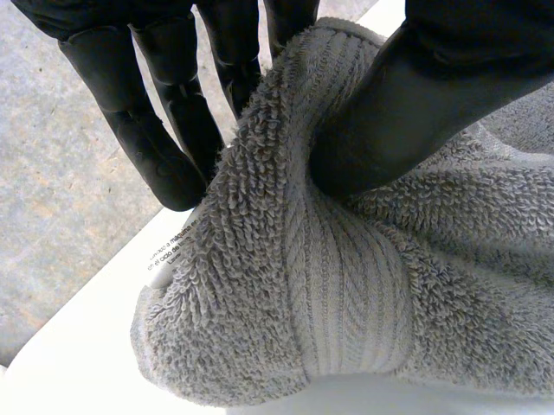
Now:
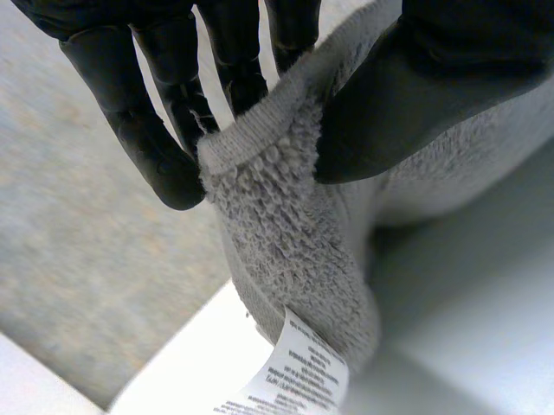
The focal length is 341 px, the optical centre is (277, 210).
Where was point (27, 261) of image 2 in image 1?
out of view
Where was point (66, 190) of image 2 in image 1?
out of view
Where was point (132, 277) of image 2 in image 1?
[24, 242]
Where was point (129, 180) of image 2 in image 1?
[11, 143]
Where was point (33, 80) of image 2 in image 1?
out of view
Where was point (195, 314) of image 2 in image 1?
[95, 273]
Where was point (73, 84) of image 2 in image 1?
out of view
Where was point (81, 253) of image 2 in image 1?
out of view
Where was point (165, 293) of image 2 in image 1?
[63, 255]
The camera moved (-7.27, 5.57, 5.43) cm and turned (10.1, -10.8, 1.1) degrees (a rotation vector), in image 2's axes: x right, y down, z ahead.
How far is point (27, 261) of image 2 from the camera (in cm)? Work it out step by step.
Same point in image 1: out of view, so can't triangulate
Depth ≈ 55.2 cm
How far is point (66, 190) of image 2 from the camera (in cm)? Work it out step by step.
Same point in image 1: out of view, so can't triangulate
Depth ≈ 56.7 cm
